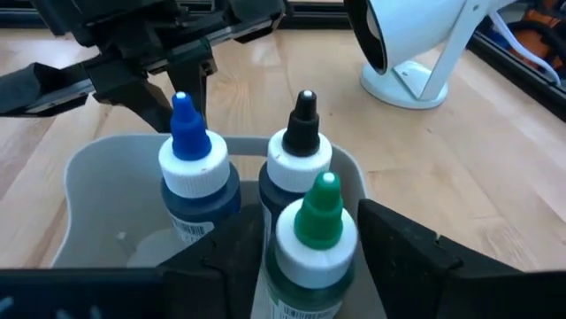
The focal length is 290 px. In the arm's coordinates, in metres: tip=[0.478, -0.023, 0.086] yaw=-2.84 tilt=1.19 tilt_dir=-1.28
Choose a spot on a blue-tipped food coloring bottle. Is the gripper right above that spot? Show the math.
Blue-tipped food coloring bottle: at (190, 173)
Going straight down, the gripper lands at: (296, 303)
Error right in the picture ≈ -0.045 m
Error up in the picture ≈ 0.007 m
Picture right, in the arm's axes = (cos(yaw), sin(yaw)) = (cos(-2.84), sin(-2.84)) = (-0.955, -0.297)
Picture up, in the arm's axes = (-sin(yaw), cos(yaw)) = (0.297, -0.955)
Move = error right × picture right + error up × picture up = -0.045 × (-0.955, -0.297) + 0.007 × (0.297, -0.955) = (0.045, 0.007) m
New position = tip + move = (0.478, -0.023) + (0.045, 0.007) = (0.523, -0.016) m
Distance to move = √(0.045² + 0.007²) = 0.046 m
Lined up (within 0.02 m)? 0.046 ≥ 0.02, so no
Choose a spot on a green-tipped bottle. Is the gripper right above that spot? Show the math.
Green-tipped bottle: at (318, 222)
Going straight down, the gripper lands at: (296, 303)
Error right in the picture ≈ -0.001 m
Error up in the picture ≈ -0.020 m (as if seen from straight overhead; perspective puts the point's pixel above the landing spot)
Picture right, in the arm's axes = (cos(yaw), sin(yaw)) = (cos(-2.84), sin(-2.84)) = (-0.955, -0.297)
Picture up, in the arm's axes = (-sin(yaw), cos(yaw)) = (0.297, -0.955)
Move = error right × picture right + error up × picture up = -0.001 × (-0.955, -0.297) + (-0.020) × (0.297, -0.955) = (-0.005, 0.019) m
New position = tip + move = (0.478, -0.023) + (-0.005, 0.019) = (0.473, -0.004) m
Distance to move = √((-0.005)² + 0.019²) = 0.01965 m
Lined up (within 0.02 m)? 0.01965 < 0.02, so yes
